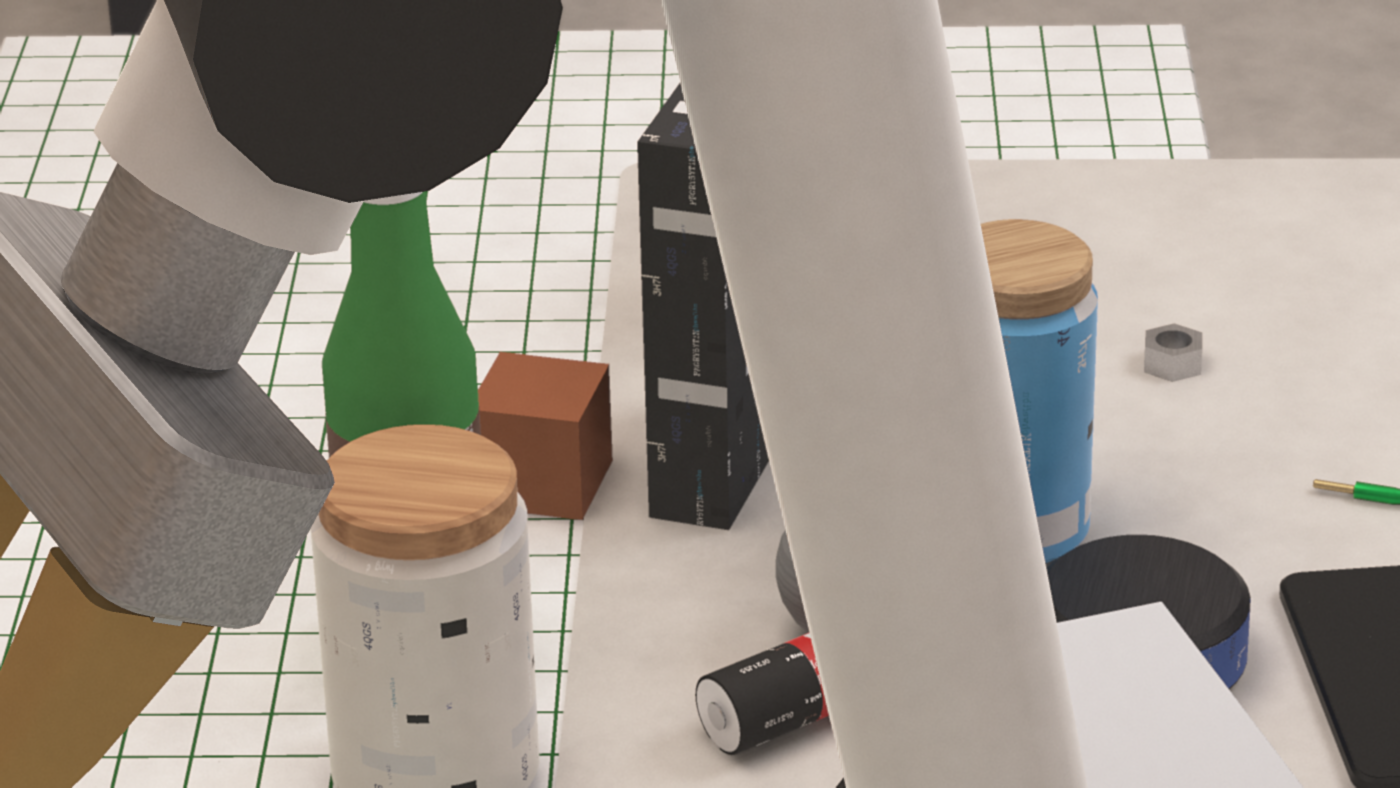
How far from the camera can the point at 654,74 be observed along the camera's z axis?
6.769ft

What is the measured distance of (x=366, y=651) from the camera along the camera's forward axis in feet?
4.83

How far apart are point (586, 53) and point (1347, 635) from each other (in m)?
0.65

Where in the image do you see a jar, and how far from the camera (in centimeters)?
(426, 613), 145.7 centimeters

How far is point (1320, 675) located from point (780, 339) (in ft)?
1.79

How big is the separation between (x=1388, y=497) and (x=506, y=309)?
1.394 ft

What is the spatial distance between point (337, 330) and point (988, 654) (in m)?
0.45

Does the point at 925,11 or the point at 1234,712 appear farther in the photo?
the point at 1234,712

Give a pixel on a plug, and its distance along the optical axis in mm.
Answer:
[1363,491], 1693 mm

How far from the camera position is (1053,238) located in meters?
1.62

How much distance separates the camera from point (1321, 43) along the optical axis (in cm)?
344.5

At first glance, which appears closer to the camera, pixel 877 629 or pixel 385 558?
pixel 877 629

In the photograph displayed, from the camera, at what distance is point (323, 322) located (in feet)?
6.07

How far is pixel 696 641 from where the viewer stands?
1617 millimetres

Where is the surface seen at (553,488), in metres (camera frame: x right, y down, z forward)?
(-0.062, 0.040, 1.691)

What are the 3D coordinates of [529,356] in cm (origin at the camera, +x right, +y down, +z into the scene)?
(-7.4, -1.6, 171.8)

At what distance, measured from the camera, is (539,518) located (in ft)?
5.58

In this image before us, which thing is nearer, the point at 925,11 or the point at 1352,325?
the point at 925,11

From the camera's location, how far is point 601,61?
207.8 centimetres
